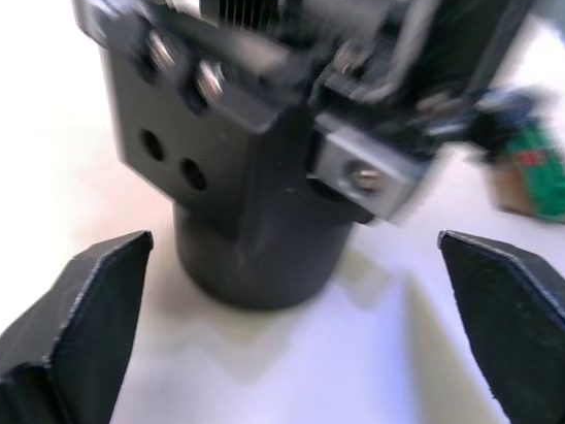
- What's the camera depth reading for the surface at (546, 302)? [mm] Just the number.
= 66
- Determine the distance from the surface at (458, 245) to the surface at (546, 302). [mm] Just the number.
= 27
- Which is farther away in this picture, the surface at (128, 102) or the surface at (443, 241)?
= surface at (443, 241)
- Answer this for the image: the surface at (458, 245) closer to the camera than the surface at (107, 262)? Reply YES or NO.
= NO
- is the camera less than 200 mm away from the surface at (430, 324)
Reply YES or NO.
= YES
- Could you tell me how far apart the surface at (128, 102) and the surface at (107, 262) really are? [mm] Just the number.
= 30
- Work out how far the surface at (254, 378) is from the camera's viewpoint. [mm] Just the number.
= 91
